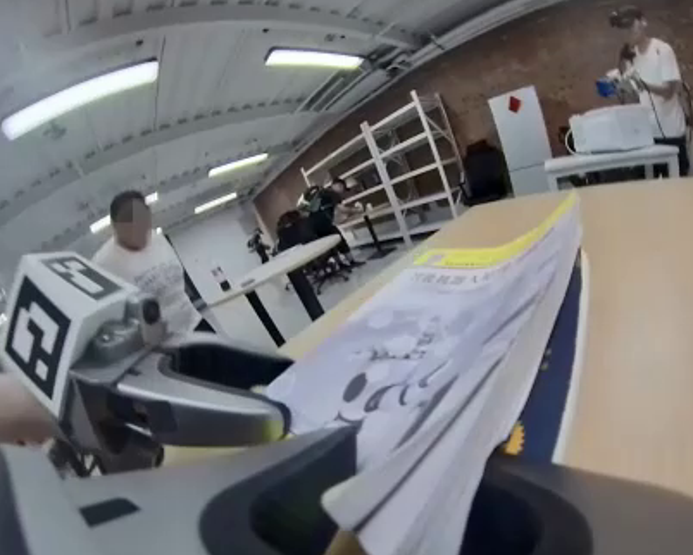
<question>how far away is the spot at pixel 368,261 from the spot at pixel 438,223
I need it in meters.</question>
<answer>1.30</answer>
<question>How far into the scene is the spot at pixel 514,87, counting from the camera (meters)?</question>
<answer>2.48</answer>
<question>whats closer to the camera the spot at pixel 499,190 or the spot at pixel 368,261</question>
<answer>spot at pixel 499,190</answer>
